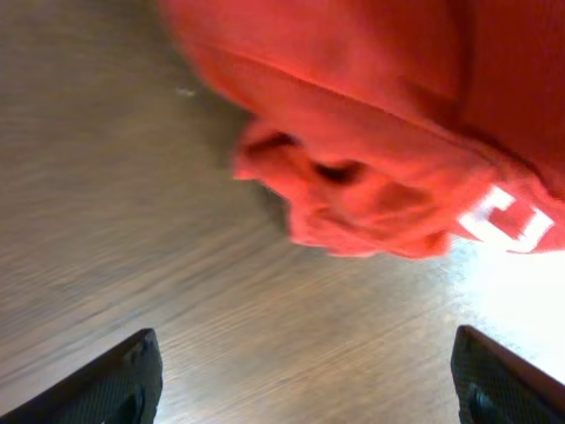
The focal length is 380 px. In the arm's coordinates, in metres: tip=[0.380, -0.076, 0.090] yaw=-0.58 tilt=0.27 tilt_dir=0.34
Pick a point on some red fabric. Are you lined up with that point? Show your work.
Red fabric: pixel (440, 106)
Where the gripper would land: (274, 234)
Offset right in the picture ≈ 0.044 m
Offset up in the picture ≈ 0.059 m
Picture right, in the arm's axes = (cos(yaw), sin(yaw)) = (cos(-0.58), sin(-0.58)) = (0.836, -0.548)
Picture up, in the arm's axes = (-sin(yaw), cos(yaw)) = (0.548, 0.836)
Move = offset right · picture right + offset up · picture up = 0.044 · (0.836, -0.548) + 0.059 · (0.548, 0.836) = (0.069, 0.025) m
Target = tip + move = (0.380, -0.076) + (0.069, 0.025) = (0.449, -0.051) m
Distance to move = √(0.069² + 0.025²) = 0.073 m
Lined up (within 0.02 m)? 0.073 ≥ 0.02, so no
